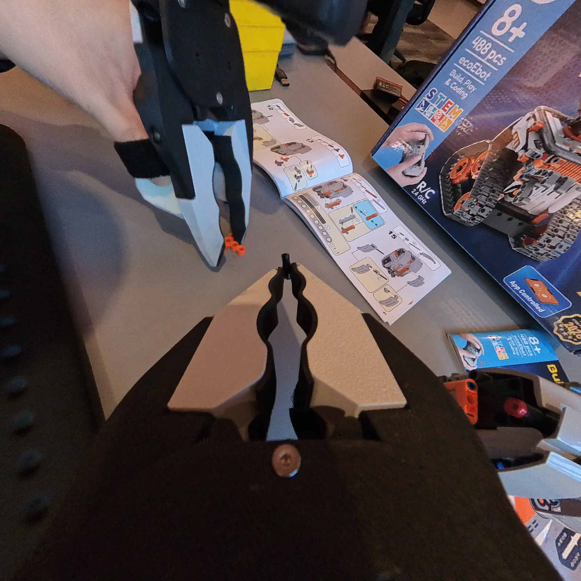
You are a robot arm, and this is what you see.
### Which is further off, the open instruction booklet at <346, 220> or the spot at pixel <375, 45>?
The spot at pixel <375, 45>.

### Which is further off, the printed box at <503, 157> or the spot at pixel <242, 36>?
The spot at pixel <242, 36>.

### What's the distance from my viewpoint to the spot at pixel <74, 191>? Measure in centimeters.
23.4 centimeters.

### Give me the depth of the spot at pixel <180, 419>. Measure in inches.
2.4 inches.

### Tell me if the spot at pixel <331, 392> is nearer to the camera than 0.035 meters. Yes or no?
No.

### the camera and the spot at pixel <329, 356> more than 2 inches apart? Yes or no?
Yes.

